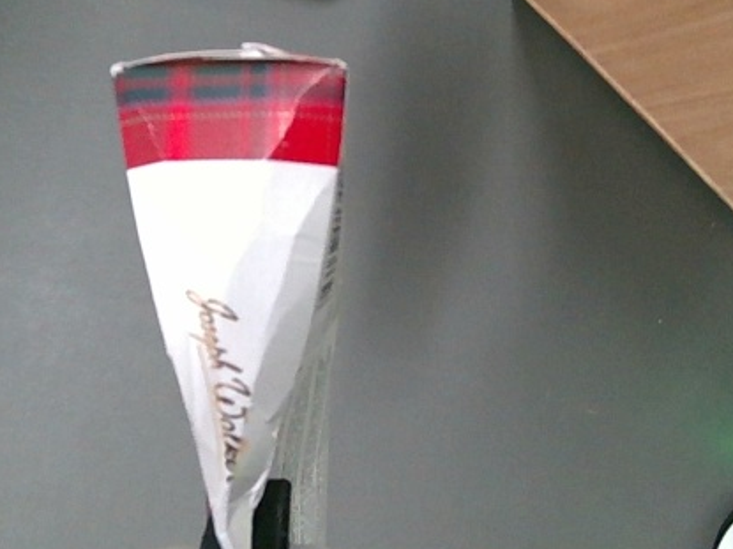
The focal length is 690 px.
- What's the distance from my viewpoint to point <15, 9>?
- About 47.5 cm.
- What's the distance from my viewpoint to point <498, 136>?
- About 56.2 cm.
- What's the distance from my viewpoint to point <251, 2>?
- About 50.8 cm.
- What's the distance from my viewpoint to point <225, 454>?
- About 12.1 cm.
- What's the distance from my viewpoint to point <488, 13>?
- About 54.4 cm.
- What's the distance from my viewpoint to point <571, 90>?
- About 56.7 cm.
